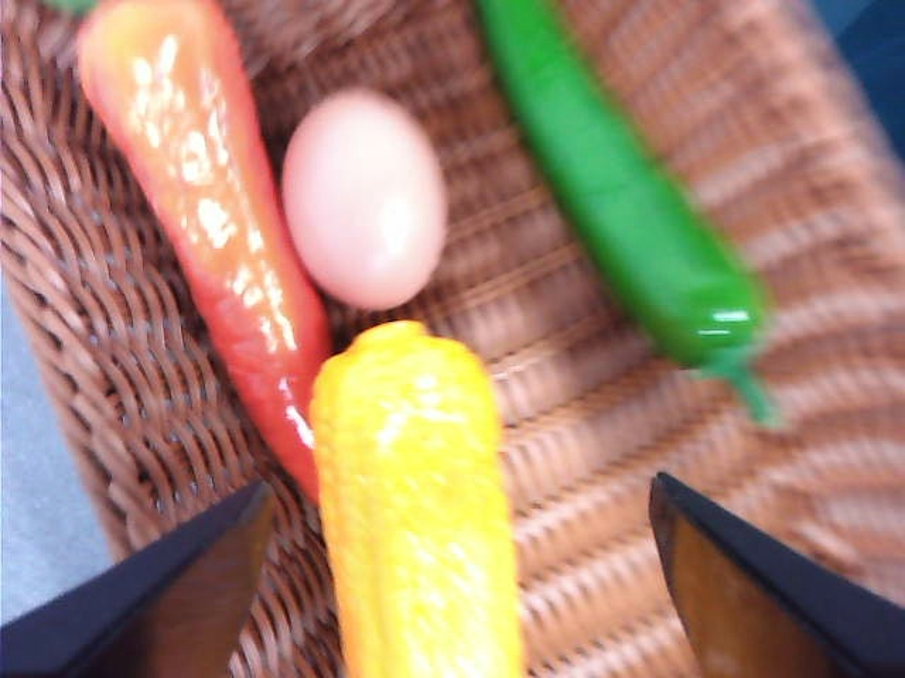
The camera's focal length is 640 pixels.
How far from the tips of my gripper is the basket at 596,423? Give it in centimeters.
around 8cm

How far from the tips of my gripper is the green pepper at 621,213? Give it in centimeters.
around 9cm

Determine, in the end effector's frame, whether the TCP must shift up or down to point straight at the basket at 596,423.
down

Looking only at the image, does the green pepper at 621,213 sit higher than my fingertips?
yes

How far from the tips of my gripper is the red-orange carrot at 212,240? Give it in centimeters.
around 9cm

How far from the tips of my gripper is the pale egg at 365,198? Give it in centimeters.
around 8cm

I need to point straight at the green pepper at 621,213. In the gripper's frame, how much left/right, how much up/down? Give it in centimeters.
4cm right, then 4cm up

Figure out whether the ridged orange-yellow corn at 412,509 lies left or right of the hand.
left

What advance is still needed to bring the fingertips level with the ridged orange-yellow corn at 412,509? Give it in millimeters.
around 16mm

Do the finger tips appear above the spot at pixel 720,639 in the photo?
yes

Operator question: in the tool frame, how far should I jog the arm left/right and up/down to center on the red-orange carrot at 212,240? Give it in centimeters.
6cm left, then 4cm up

